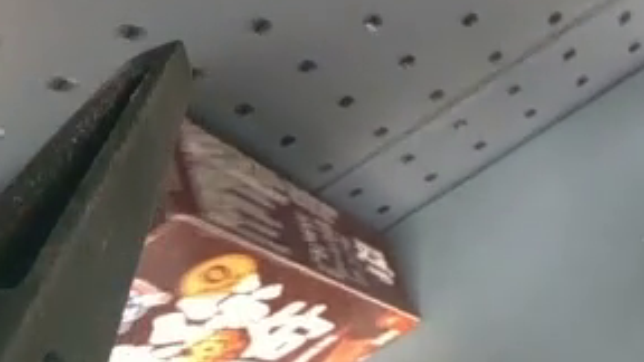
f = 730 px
In camera coordinates, the spot at (497, 340) has a depth of 28.2 centimeters.
The distance from the camera to the spot at (269, 287) is 23.2 centimeters.
The 3D distance between the spot at (535, 343) and the spot at (376, 10) comes to 14.2 centimeters.
